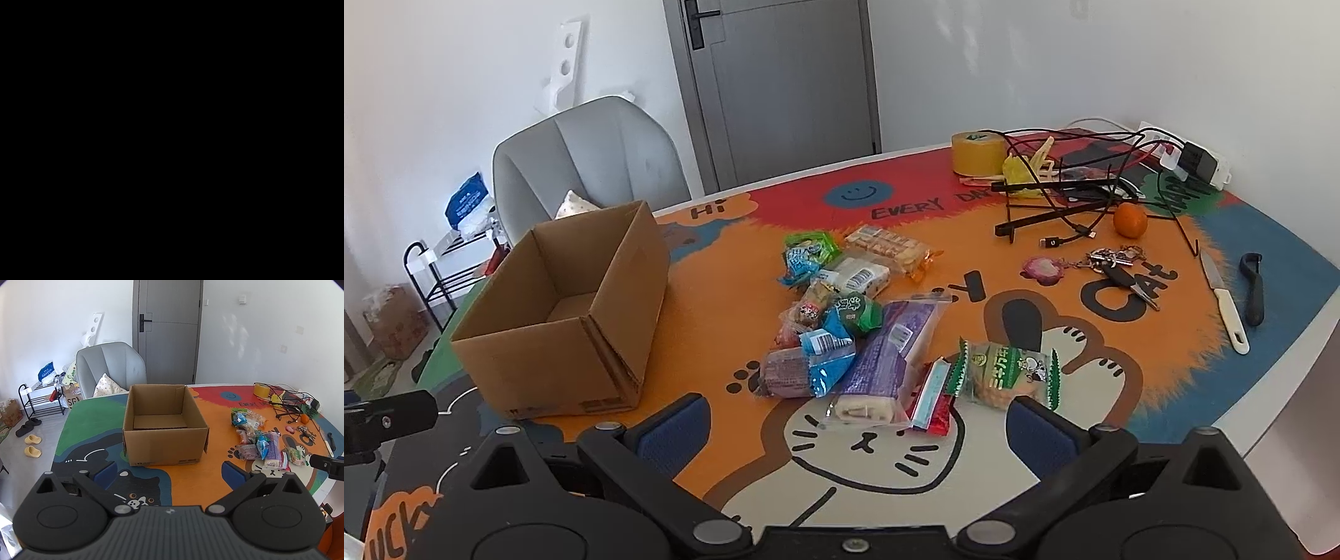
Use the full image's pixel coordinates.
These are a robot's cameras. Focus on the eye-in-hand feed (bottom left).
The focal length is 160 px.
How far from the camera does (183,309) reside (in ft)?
5.24

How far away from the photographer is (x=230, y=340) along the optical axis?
1.30m

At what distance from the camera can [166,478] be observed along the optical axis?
0.994 ft

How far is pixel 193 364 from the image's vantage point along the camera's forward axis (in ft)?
6.79

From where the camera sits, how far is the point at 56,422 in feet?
5.19

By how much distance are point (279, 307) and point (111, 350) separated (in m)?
1.18

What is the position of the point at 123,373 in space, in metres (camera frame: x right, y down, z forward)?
(-0.296, -0.330, 0.969)

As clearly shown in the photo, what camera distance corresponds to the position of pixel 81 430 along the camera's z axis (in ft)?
1.33

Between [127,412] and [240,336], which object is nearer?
[127,412]

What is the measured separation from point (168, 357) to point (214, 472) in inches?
73.64

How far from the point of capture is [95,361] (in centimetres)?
81.6

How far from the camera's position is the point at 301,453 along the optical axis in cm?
32.4

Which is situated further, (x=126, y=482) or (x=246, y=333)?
(x=246, y=333)

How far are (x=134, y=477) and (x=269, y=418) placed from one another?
48.9 cm

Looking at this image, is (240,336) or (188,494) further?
(240,336)

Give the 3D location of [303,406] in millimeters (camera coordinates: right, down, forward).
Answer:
(702, -92, 624)

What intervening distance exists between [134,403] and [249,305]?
127.4 cm
